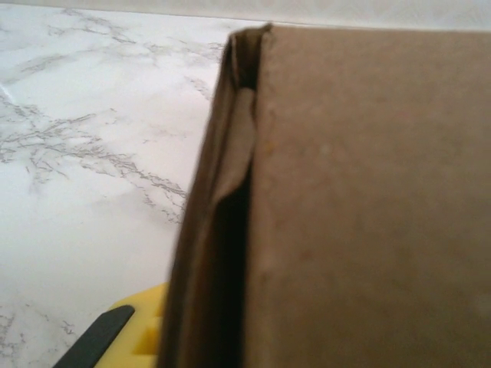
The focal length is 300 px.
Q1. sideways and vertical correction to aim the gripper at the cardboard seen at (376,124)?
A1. right: 24 millimetres and up: 55 millimetres

